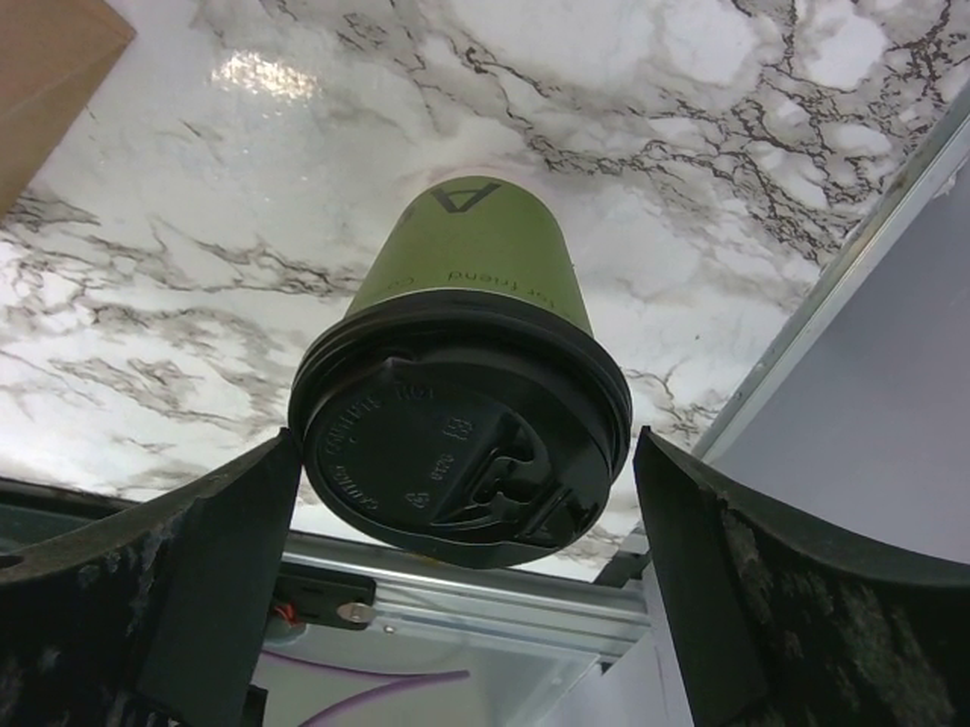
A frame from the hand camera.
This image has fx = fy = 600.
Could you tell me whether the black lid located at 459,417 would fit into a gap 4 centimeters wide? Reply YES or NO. NO
